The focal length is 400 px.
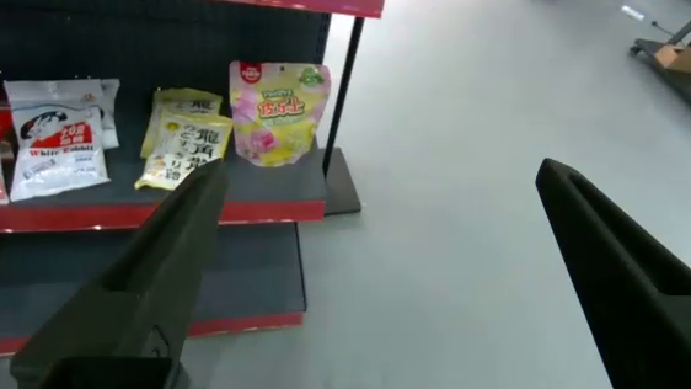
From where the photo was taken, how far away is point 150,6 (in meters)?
0.743

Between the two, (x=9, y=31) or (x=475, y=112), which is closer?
(x=9, y=31)

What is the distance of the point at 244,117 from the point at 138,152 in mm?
216

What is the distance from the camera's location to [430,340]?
118.0cm

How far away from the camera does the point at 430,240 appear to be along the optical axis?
139.4 centimetres

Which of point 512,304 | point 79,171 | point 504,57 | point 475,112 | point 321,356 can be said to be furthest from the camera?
point 504,57

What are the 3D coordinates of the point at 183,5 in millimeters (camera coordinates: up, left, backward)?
(348, 297, -750)

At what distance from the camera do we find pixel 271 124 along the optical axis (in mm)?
725

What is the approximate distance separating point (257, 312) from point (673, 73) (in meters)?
2.963

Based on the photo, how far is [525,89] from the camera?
2.102m

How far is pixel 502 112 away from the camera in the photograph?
1.938 metres

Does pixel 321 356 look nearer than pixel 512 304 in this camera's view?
Yes

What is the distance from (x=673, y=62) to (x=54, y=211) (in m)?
3.279

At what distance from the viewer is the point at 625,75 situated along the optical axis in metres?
2.466

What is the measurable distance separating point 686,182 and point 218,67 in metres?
2.271

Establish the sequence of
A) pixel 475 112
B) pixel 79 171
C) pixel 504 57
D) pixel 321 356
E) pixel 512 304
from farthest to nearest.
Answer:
pixel 504 57, pixel 475 112, pixel 512 304, pixel 321 356, pixel 79 171

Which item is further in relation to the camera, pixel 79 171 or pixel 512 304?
pixel 512 304

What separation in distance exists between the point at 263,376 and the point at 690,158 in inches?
94.42

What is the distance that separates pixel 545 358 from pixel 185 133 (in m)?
1.184

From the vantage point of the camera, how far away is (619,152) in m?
2.001

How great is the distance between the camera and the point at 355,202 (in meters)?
1.394

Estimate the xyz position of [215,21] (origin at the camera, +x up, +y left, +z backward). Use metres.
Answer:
(0.333, 0.248, -0.784)

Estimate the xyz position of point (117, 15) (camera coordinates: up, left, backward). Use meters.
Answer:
(0.325, 0.413, -0.740)
